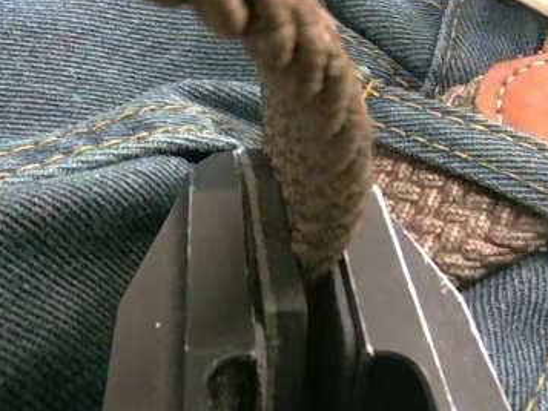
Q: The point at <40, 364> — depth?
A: about 7.6 cm
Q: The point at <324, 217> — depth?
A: about 6.1 cm
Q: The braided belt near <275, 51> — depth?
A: about 5.0 cm
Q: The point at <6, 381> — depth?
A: about 7.3 cm
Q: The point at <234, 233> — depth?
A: about 6.7 cm
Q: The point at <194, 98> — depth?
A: about 10.7 cm
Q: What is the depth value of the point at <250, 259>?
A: about 6.4 cm
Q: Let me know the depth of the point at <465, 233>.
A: about 9.7 cm
